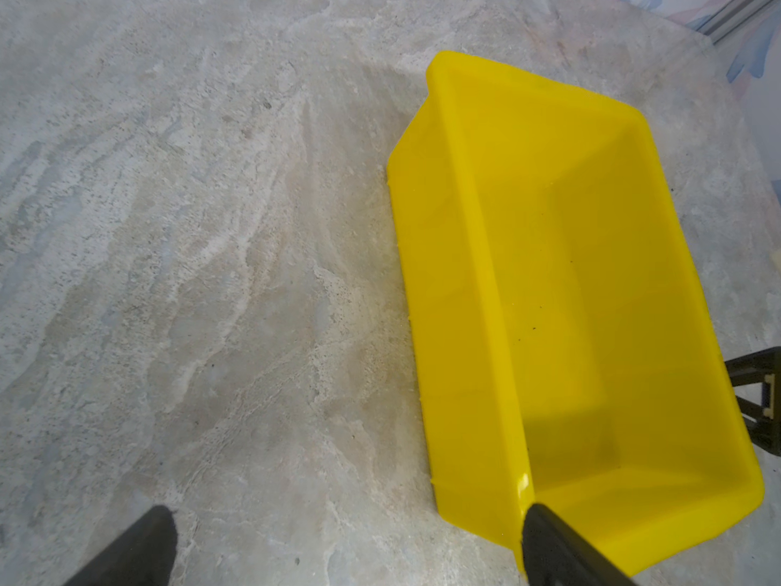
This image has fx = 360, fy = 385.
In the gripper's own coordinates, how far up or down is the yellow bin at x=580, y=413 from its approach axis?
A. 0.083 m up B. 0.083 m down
B
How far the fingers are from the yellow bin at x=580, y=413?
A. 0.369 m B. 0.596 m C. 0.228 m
C
